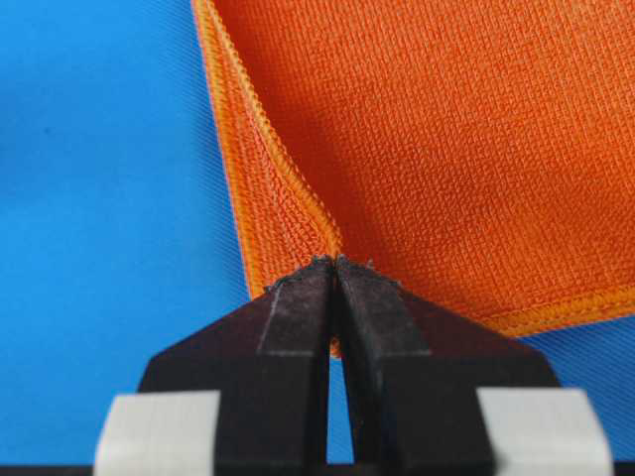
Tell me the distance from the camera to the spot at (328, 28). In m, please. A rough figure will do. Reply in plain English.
From the viewpoint of this photo, the spot at (328, 28) is 0.20 meters away.
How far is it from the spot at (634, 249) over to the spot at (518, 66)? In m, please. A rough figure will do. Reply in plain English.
From the spot at (634, 249) to the spot at (518, 66) it is 0.06 meters.
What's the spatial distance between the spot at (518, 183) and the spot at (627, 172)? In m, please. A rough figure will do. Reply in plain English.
The real-world distance between the spot at (518, 183) and the spot at (627, 172) is approximately 0.03 meters.
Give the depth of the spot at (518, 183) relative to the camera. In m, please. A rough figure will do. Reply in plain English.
The camera depth at the spot at (518, 183) is 0.18 meters.
